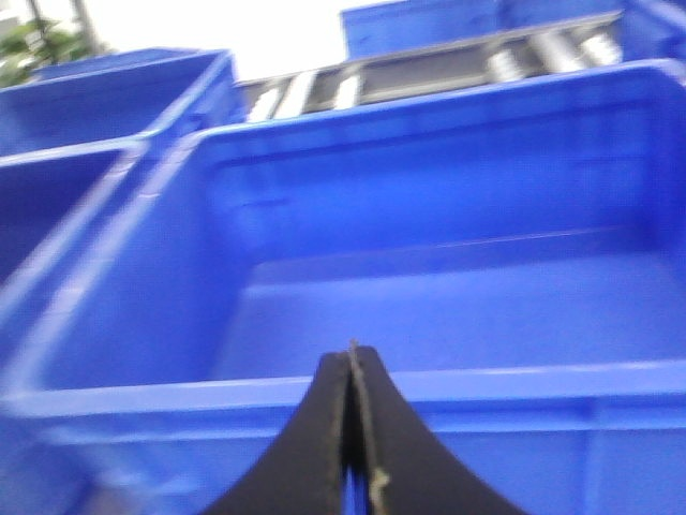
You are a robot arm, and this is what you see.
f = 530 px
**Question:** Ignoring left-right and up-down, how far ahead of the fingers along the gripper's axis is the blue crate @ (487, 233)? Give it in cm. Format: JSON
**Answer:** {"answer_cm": 40.9}

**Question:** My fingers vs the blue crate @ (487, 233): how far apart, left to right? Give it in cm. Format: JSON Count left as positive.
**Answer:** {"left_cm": -14.3}

